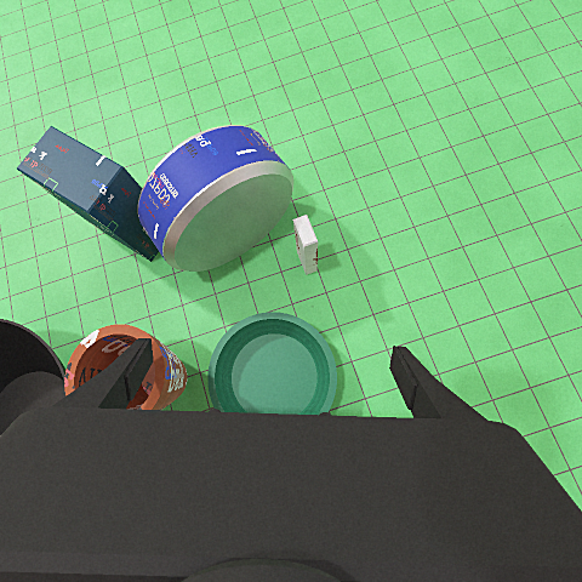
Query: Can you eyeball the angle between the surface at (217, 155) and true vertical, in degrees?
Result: Approx. 78 deg
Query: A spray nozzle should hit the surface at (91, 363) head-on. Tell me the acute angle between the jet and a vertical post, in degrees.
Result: Approx. 84 deg
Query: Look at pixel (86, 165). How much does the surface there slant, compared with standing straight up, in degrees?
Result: Approx. 90 deg
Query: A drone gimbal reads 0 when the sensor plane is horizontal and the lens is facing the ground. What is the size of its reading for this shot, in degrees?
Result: Approx. 14 deg
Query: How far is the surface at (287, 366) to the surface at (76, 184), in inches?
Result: Approx. 6 in
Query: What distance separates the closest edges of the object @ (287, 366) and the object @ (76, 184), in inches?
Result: Approx. 3 in
